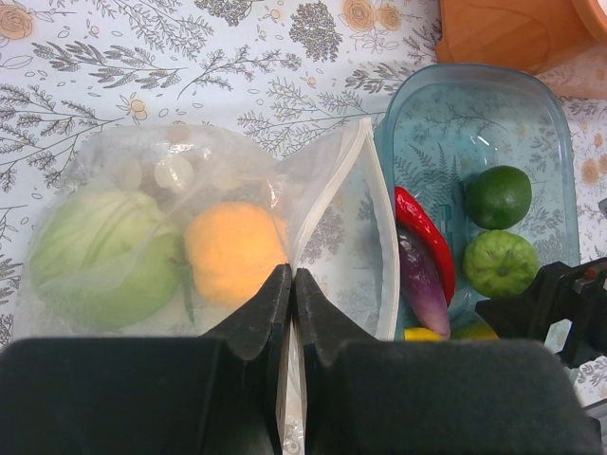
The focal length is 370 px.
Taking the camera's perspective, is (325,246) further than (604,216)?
No

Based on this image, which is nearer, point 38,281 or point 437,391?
point 437,391

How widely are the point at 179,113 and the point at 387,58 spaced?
0.238 meters

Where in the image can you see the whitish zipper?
[332, 185]

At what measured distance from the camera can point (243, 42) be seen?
0.350m

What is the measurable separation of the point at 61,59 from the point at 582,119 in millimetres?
662

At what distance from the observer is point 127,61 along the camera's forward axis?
1.021 feet

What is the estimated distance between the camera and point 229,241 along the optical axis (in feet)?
0.788

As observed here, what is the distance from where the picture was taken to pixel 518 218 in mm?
406

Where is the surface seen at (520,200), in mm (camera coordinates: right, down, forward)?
(244, -33, 402)

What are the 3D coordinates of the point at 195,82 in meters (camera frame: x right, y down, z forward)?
(-0.090, -0.133, 0.333)

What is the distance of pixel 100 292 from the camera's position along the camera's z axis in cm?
23.2

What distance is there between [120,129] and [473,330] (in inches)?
16.21

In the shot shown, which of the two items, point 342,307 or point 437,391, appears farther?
point 342,307

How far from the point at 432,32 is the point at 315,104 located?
0.613 ft

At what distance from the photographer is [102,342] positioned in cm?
3.4

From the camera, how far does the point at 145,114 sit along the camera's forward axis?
1.038ft

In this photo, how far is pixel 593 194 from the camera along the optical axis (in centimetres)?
55.2
